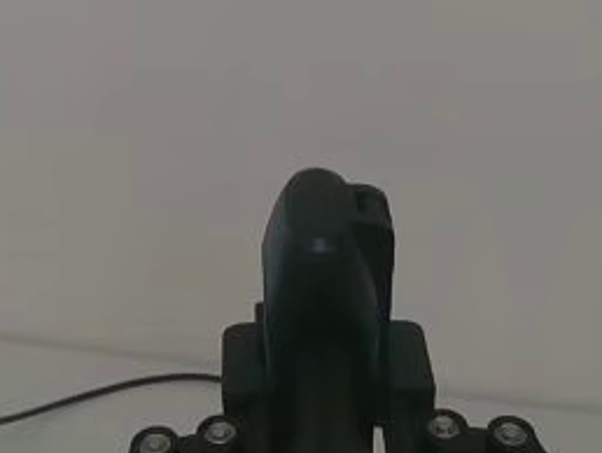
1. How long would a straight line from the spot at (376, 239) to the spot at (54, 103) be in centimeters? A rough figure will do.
Roughly 58 centimetres in a straight line.
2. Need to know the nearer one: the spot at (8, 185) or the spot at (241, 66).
That would be the spot at (241, 66).
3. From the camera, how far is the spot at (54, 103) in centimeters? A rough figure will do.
It's about 69 centimetres away.
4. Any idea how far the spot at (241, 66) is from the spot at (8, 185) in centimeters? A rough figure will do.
~24 centimetres
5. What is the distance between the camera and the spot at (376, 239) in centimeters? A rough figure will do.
The depth is 15 centimetres.
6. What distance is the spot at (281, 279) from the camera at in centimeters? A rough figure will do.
Roughly 15 centimetres.
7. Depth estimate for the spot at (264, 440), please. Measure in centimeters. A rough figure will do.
Looks like 16 centimetres.
